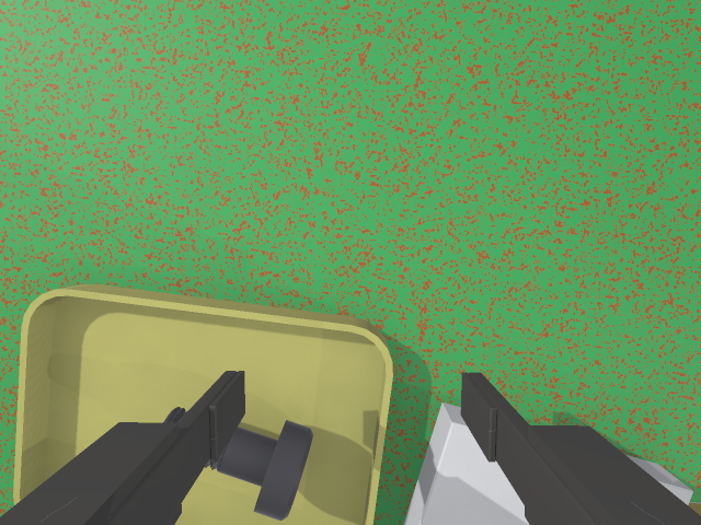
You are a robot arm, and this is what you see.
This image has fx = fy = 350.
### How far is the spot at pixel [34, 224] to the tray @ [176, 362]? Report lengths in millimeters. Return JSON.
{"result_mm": 101}

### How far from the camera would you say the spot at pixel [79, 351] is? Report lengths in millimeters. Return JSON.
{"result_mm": 181}

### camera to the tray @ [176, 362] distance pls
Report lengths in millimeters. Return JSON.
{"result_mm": 180}

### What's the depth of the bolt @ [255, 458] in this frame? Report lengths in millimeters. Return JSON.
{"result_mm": 154}

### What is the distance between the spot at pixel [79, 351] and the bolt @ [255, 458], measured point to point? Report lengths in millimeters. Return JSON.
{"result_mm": 109}

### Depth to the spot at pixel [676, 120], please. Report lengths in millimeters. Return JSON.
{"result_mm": 167}

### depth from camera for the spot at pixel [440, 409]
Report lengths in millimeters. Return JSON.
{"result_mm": 179}

